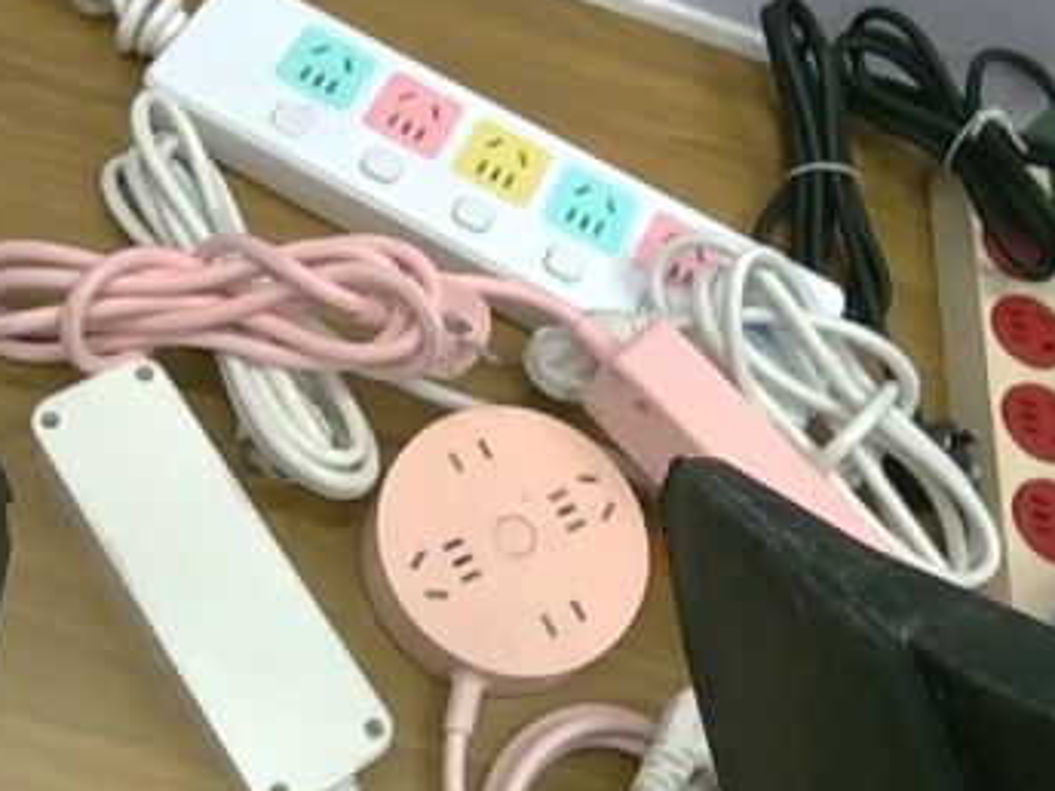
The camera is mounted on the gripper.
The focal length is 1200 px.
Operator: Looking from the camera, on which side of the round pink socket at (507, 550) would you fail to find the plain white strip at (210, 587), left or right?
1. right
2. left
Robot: 1
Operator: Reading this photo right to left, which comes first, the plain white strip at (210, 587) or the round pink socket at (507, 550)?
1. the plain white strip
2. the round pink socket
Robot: 2
